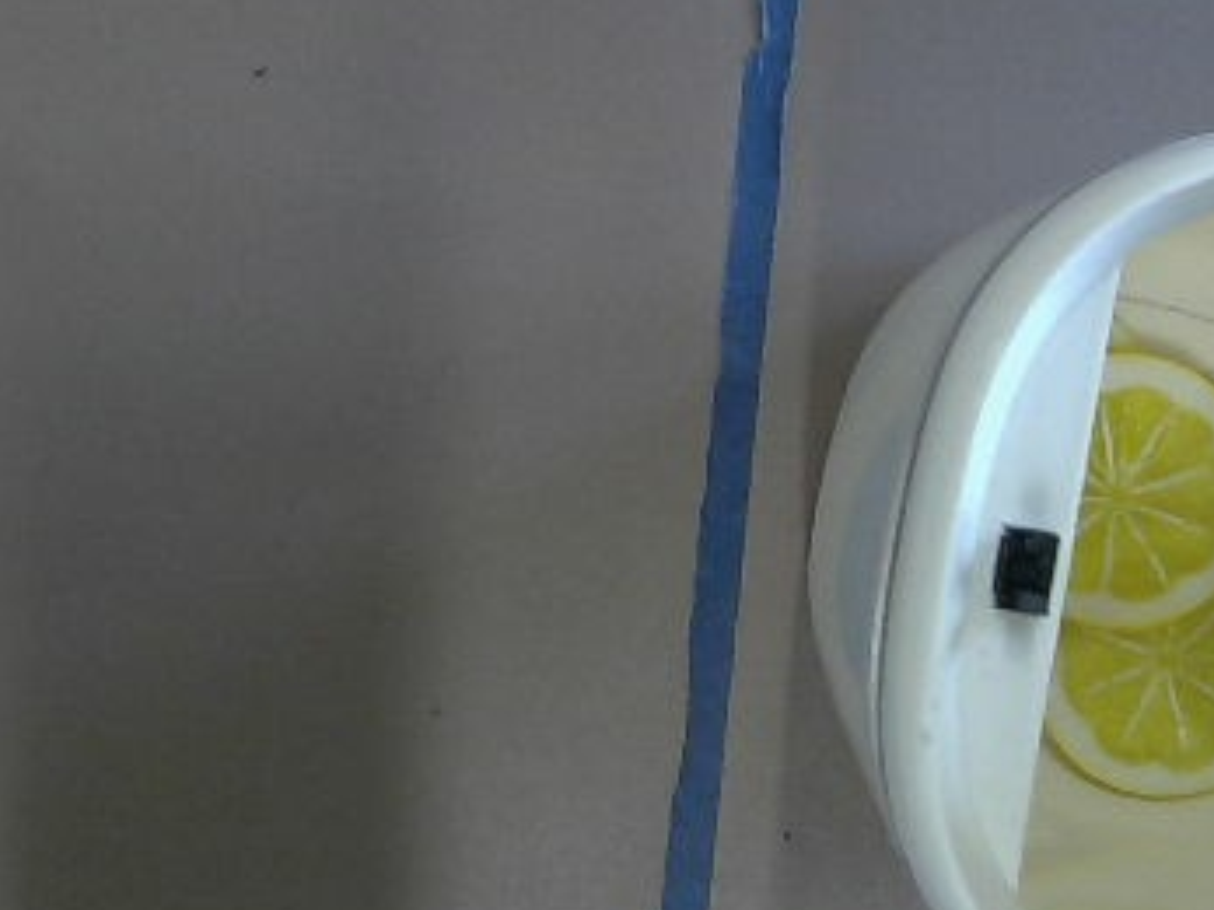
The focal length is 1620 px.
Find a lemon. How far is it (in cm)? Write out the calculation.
Pixel: (1173, 470)
Edges: (1152, 621), (1191, 372)
Size in the image = √((1191 - 1152)² + (621 - 372)²) = 252 px
Actual size ≈ 5.5 cm
Depth = focal length × actual size / size in the image = 1620 × 5.5 / 252 = 35.4 cm
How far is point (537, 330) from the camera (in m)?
0.355
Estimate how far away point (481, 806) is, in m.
0.356
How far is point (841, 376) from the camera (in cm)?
35.6
